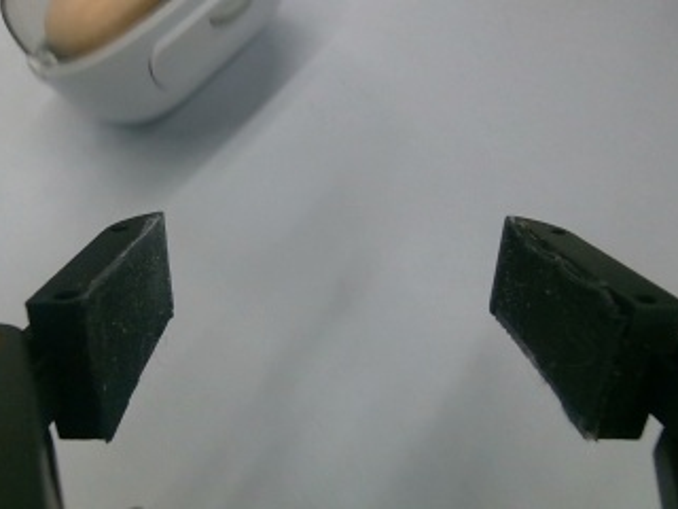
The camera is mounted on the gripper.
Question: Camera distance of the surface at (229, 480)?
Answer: Depth: 6.4 inches.

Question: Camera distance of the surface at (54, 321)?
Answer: Depth: 2.7 inches.

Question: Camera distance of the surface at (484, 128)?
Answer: Depth: 8.9 inches.

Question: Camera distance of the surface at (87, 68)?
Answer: Depth: 6.4 inches.

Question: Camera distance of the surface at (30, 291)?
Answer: Depth: 7.2 inches.

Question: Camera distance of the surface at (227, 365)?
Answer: Depth: 7.0 inches.

